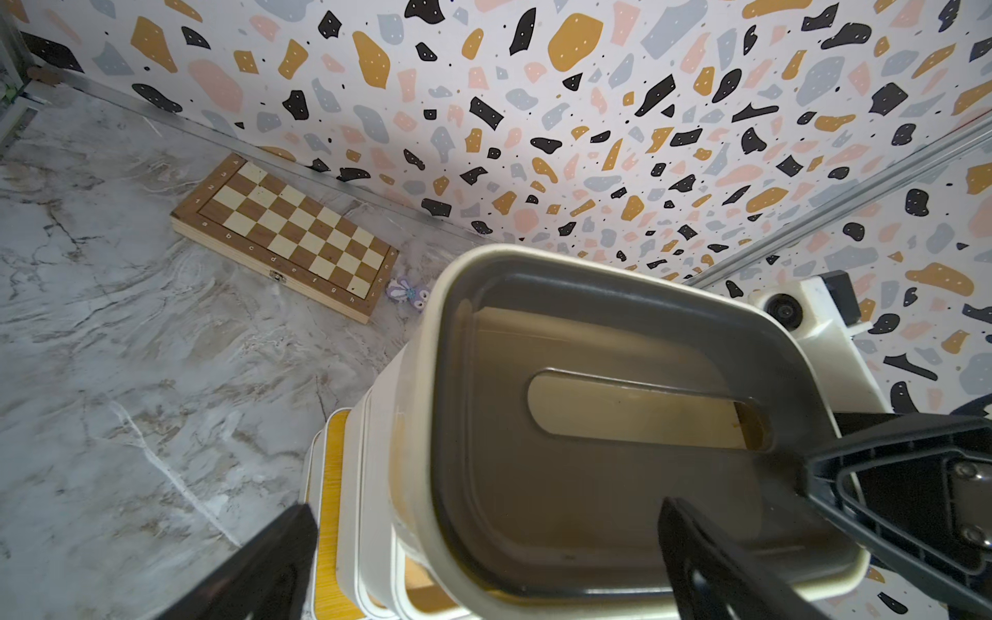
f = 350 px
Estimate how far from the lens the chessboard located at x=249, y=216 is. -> 43.5 cm.
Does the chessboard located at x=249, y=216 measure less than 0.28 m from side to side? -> Yes.
